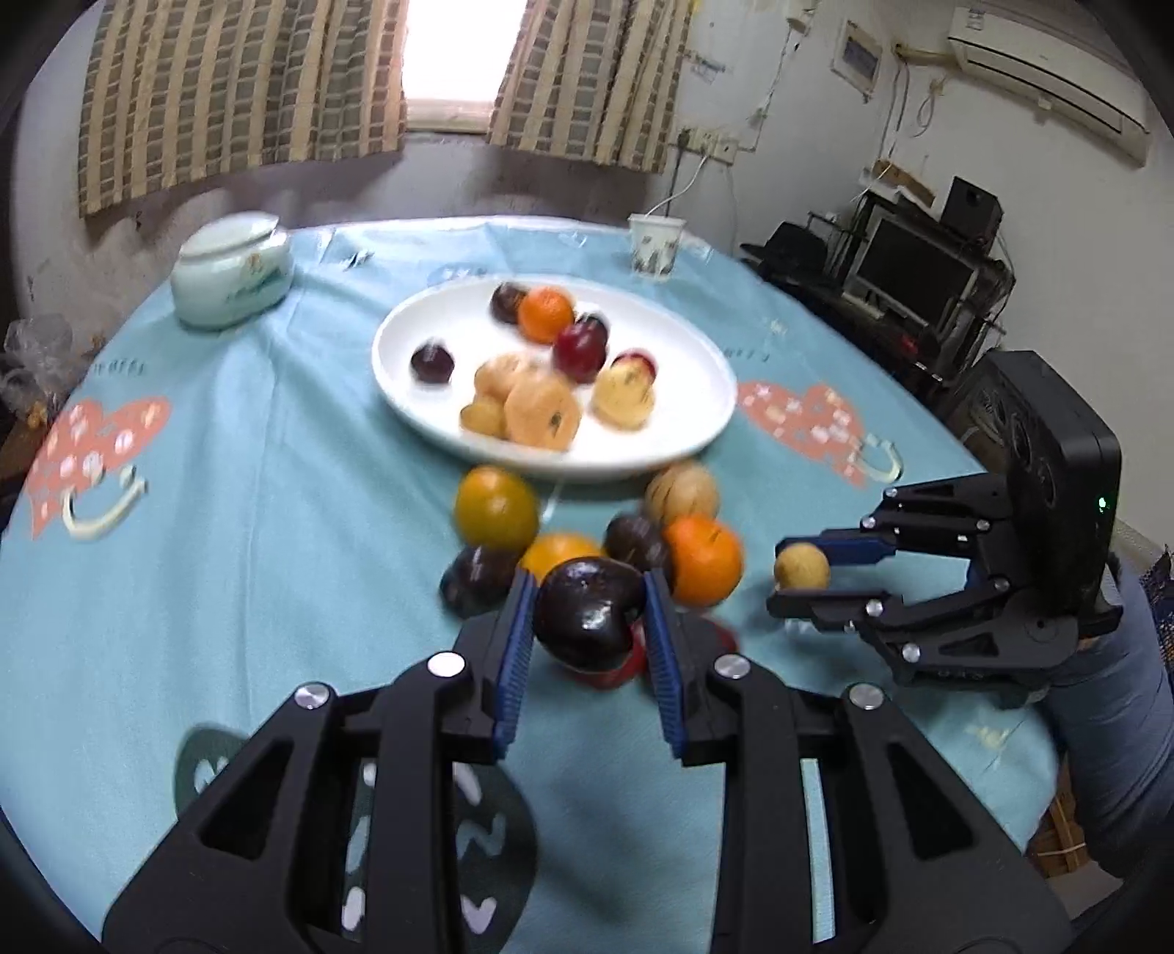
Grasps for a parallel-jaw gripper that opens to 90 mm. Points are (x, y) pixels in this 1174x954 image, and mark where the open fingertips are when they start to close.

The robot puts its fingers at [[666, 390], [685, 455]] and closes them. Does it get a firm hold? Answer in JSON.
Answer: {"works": false, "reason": "misses"}

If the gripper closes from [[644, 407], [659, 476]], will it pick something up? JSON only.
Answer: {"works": false, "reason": "finger_hits_object"}

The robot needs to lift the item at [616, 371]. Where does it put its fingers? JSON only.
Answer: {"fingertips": [[587, 385], [655, 437]]}

